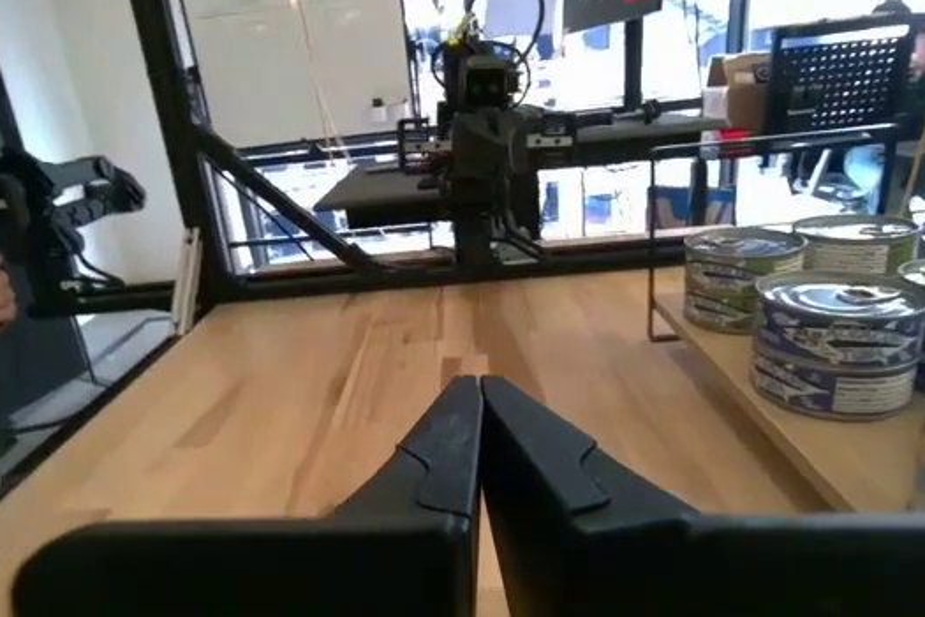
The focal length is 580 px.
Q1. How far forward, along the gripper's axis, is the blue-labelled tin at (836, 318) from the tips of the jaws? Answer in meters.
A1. roughly 0.192 meters

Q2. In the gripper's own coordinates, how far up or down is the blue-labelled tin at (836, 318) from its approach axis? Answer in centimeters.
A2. down 6.1 centimeters

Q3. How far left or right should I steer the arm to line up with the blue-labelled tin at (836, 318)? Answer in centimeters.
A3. right 20.9 centimeters

